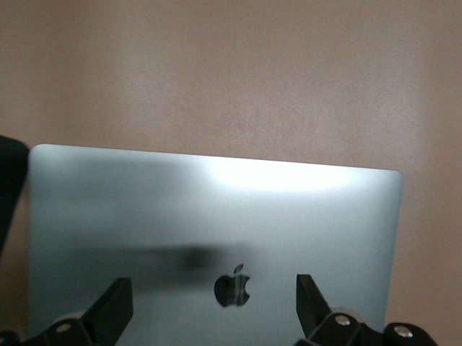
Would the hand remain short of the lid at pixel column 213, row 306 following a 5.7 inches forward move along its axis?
No.
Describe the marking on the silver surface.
A dark apple logo with a bite missing
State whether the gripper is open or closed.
The gripper is open, with its two black fingers spread apart.
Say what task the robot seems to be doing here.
Approaching or handling a laptop
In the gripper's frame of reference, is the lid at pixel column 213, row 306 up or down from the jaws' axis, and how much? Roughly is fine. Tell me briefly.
2 inches down.
